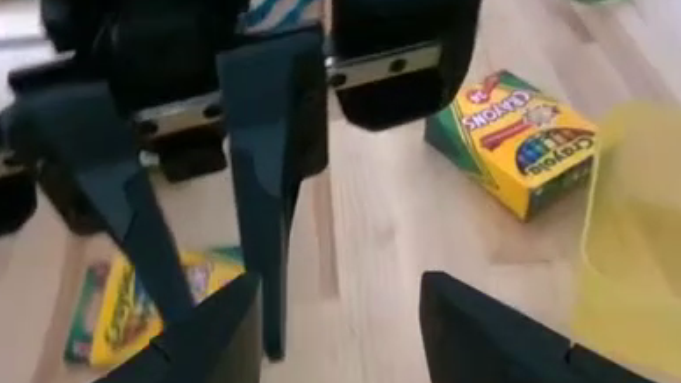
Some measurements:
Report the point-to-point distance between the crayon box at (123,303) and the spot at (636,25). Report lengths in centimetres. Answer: 45.2 cm
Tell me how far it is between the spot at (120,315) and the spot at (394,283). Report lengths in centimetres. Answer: 15.9 cm
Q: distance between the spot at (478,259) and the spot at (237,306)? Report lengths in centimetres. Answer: 27.3 cm
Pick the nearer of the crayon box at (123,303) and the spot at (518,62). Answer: The crayon box at (123,303)
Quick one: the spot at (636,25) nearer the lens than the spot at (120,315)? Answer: No
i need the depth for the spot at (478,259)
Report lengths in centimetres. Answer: 34.1 cm
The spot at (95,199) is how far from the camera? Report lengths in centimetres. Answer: 13.9 cm
